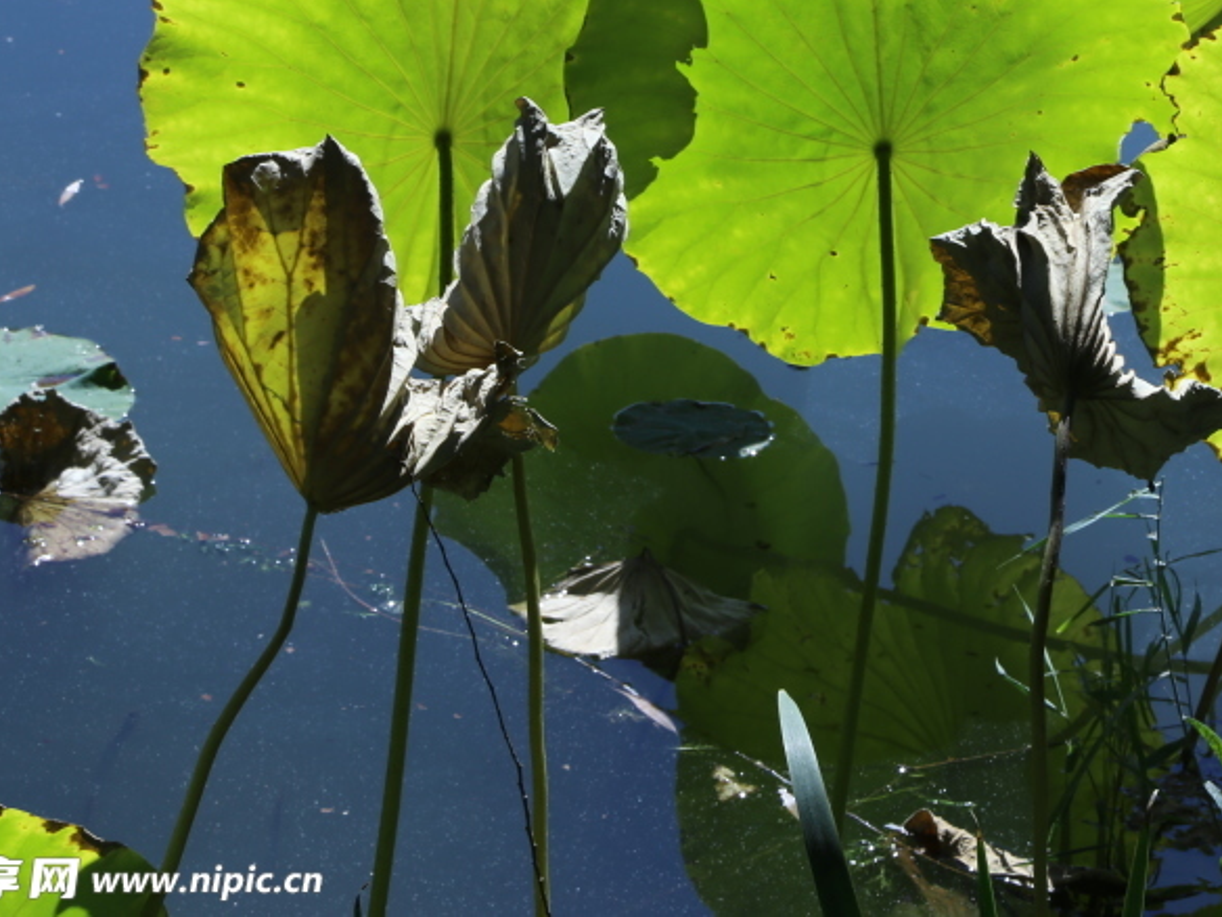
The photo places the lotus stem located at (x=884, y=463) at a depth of 2.00 metres.
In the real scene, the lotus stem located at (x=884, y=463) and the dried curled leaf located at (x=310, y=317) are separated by 0.56 metres, point to point.
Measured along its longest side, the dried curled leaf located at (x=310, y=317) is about 0.23 metres.
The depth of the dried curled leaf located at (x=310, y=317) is 1.59 metres.
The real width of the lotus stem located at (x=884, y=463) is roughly 0.01 metres.
